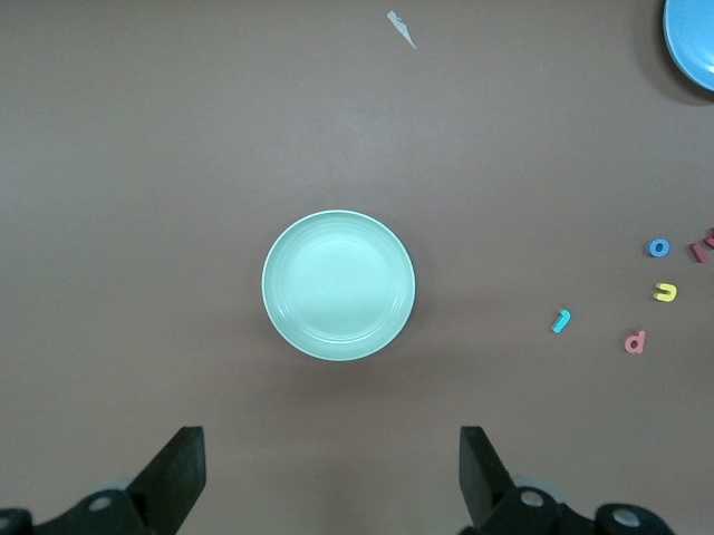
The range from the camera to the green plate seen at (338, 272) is 57.5 centimetres.
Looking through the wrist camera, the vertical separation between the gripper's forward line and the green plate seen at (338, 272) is 2.6 centimetres up.
